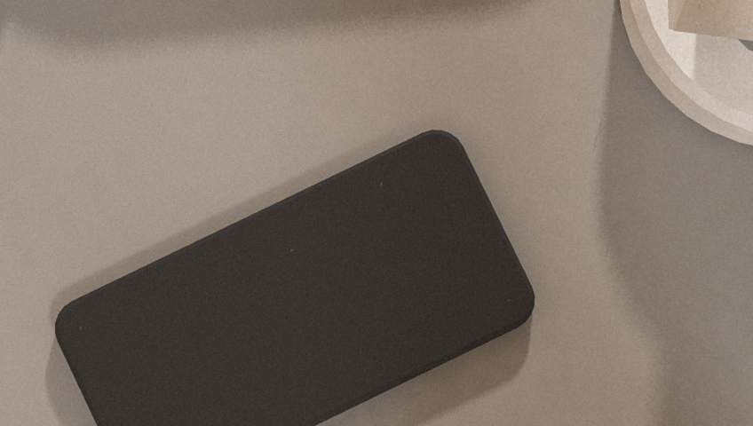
The distance from the camera to the spot at pixel (702, 374) is 80.7 cm.
The range from the camera to the spot at pixel (352, 400) is 79.9 cm.
The phone @ (305, 300) appears at a camera distance of 80.2 cm.
The distance from the camera to the spot at pixel (75, 263) is 81.2 cm.
The camera sees the spot at pixel (345, 363) at a depth of 80.0 cm.
The 3D distance between the spot at pixel (702, 374) and the phone @ (305, 300) comes to 13.2 cm.
From the lens, the spot at pixel (197, 34) is about 81.9 cm away.
